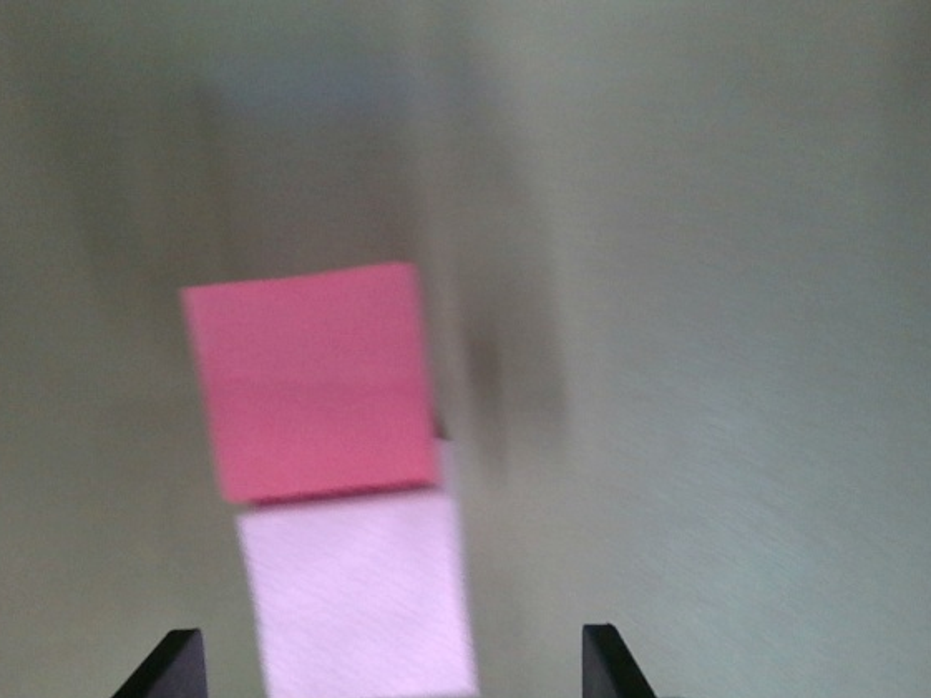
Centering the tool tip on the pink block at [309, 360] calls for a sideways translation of 2 centimeters to the left.
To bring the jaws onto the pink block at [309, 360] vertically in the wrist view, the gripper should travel 7 centimeters up.
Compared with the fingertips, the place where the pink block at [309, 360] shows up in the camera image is higher.
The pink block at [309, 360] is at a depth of 17 centimeters.
